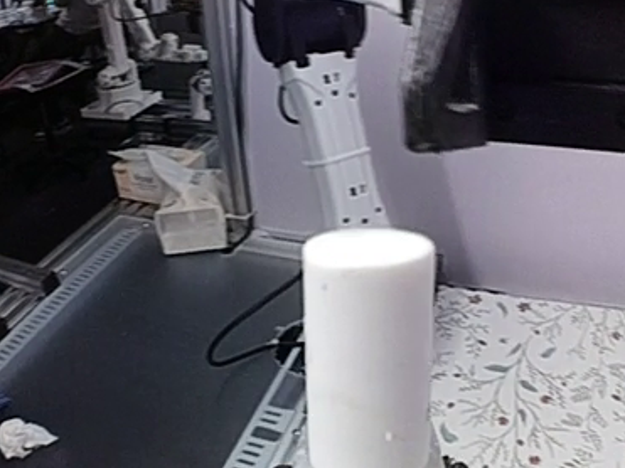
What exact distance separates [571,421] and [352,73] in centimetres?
40.9

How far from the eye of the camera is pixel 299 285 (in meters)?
0.755

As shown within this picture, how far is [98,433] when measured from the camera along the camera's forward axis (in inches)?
21.93

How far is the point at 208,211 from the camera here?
2.675ft

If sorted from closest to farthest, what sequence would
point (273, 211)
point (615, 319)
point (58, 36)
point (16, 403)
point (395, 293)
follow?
point (395, 293) < point (16, 403) < point (615, 319) < point (273, 211) < point (58, 36)

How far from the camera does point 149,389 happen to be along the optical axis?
611 mm

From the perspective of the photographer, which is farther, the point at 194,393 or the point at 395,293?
the point at 194,393

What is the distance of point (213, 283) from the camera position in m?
0.770

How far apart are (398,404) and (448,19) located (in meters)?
0.090

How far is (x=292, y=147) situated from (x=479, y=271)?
0.310 m

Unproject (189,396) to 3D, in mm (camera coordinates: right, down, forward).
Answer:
(-135, 177, 600)

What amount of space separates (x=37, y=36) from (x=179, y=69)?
2363 millimetres

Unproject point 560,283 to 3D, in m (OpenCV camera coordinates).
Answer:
(0.336, 0.071, 0.733)

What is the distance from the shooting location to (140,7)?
2.997ft

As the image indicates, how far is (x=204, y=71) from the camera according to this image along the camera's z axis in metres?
1.202

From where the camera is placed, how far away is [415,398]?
62 mm

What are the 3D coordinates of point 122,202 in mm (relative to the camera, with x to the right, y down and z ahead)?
(-339, -52, 985)

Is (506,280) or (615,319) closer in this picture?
(615,319)

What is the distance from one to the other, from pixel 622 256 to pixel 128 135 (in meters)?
1.066

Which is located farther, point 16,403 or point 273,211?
point 273,211

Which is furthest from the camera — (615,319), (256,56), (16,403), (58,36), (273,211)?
(58,36)

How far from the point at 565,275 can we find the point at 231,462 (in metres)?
0.493

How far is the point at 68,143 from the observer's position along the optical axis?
3.128 m
